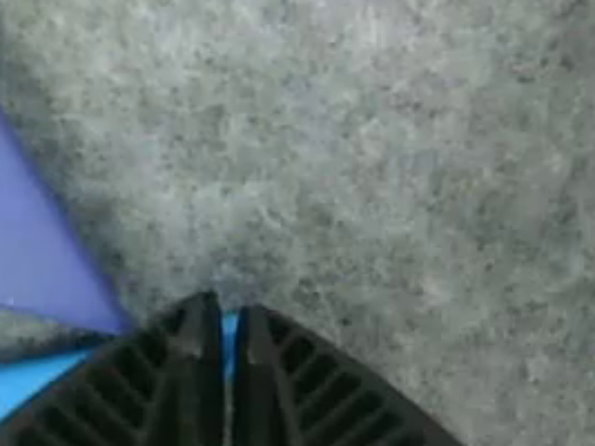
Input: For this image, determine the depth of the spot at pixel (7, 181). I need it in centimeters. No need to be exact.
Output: ~12 cm
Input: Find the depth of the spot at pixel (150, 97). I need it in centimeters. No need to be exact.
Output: ~13 cm
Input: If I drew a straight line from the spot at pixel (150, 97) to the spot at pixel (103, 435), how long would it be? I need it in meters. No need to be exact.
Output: ~0.04 m
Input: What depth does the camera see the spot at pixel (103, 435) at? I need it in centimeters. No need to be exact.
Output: ~11 cm
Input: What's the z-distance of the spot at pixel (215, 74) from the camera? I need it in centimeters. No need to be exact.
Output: ~13 cm
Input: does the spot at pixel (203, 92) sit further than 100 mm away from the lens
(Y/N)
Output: Y
